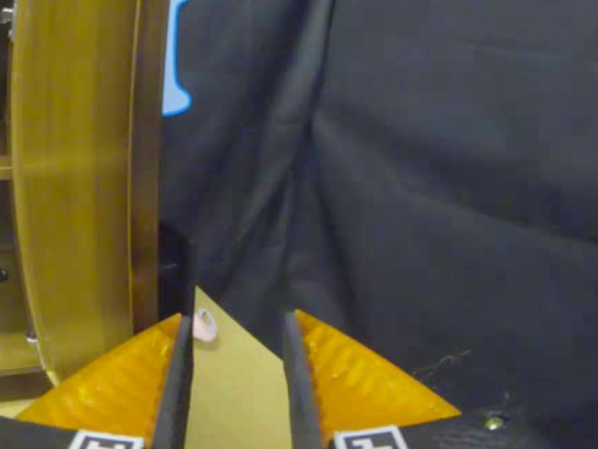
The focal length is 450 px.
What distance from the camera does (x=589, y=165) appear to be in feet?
2.068

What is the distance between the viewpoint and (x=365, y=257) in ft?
3.300

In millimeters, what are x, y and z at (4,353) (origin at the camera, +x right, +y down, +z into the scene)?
(-376, 222, 469)

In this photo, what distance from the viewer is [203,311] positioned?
74.0cm

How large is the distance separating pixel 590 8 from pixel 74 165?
81.0 cm

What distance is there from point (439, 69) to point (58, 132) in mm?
779

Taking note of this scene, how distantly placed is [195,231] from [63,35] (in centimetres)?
86.4

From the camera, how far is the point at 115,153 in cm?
12.8

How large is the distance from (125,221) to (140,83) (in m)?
0.051

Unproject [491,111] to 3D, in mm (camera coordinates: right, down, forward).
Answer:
(367, -217, 735)

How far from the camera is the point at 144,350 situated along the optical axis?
123mm

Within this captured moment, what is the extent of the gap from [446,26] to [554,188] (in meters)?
0.411

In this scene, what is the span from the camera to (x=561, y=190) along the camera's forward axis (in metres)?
0.674

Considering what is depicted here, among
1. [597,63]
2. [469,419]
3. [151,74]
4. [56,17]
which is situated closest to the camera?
[469,419]

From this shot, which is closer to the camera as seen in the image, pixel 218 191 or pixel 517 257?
pixel 517 257

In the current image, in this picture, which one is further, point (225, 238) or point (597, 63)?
point (225, 238)

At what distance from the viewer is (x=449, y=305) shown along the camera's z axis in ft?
2.879

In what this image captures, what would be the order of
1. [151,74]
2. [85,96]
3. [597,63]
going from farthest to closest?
[597,63] → [85,96] → [151,74]

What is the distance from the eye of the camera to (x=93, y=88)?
136 millimetres

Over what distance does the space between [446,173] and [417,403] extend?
2.607 feet

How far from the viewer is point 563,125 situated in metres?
0.648

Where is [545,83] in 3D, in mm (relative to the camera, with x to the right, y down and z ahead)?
(449, -251, 649)

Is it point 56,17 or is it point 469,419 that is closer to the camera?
point 469,419
